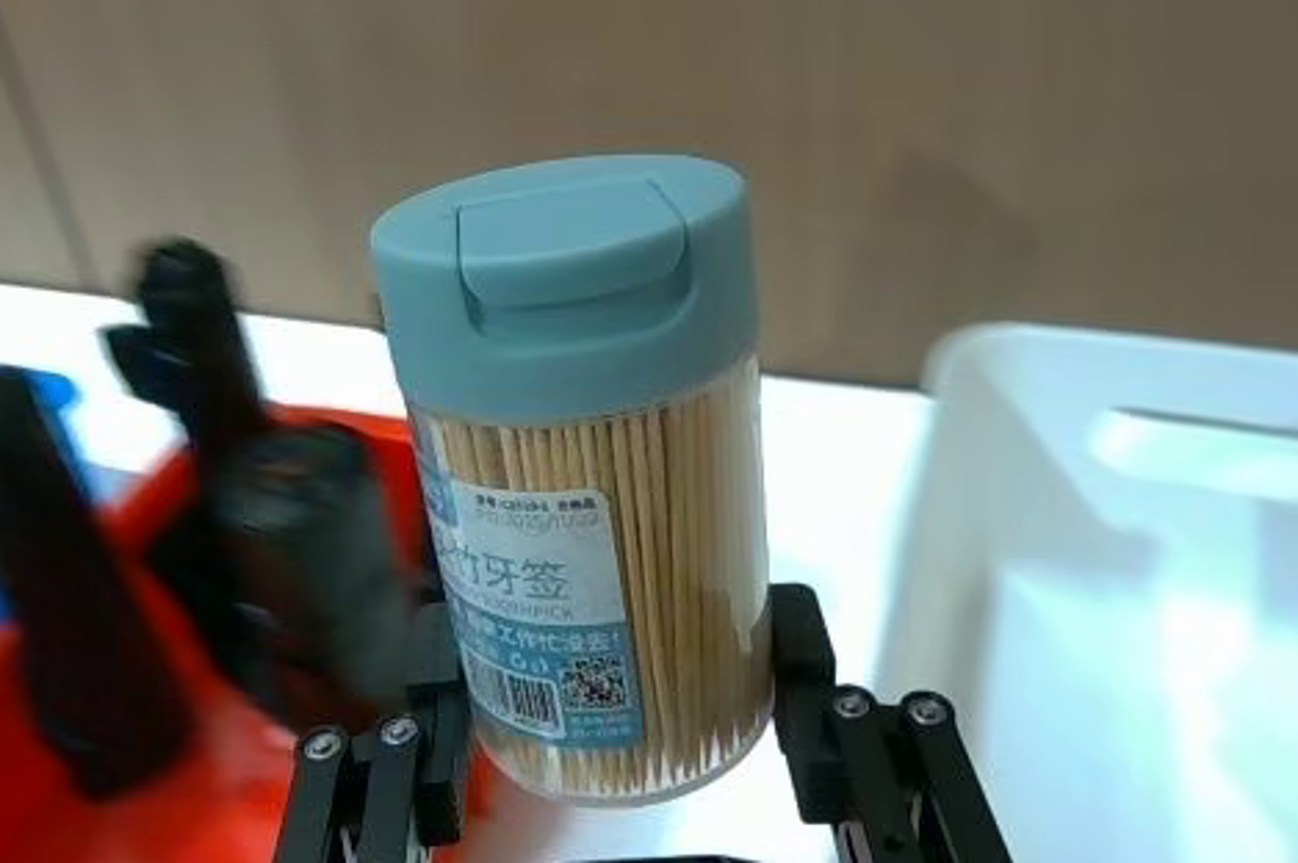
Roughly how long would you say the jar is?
84 millimetres
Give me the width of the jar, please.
42 millimetres
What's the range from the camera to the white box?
413 millimetres
